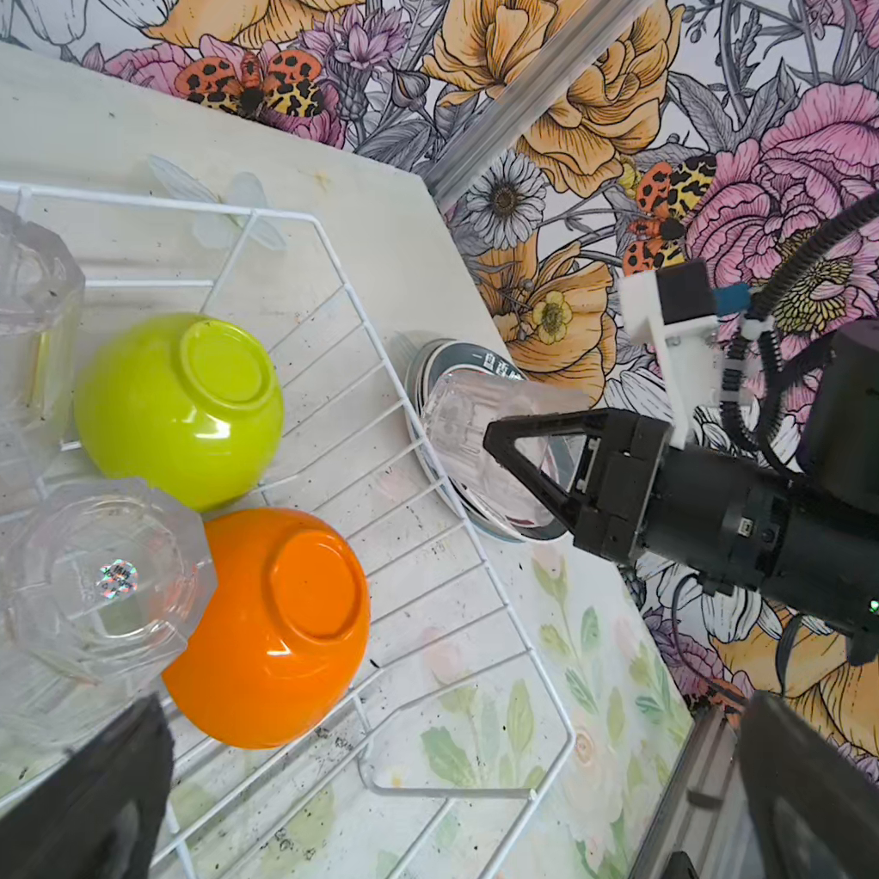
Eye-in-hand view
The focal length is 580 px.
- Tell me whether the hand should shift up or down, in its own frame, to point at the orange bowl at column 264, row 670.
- down
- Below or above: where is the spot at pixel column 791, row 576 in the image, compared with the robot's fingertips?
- above
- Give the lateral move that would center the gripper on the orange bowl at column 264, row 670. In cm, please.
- 8.5 cm left
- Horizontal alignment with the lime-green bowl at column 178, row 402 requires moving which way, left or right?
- left
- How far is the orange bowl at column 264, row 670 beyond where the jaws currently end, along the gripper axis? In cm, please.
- about 12.3 cm
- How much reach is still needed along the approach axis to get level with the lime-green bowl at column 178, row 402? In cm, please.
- about 19.5 cm
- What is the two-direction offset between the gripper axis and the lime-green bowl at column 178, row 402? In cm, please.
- 13.4 cm left, then 4.0 cm down
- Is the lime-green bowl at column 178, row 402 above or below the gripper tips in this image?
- above
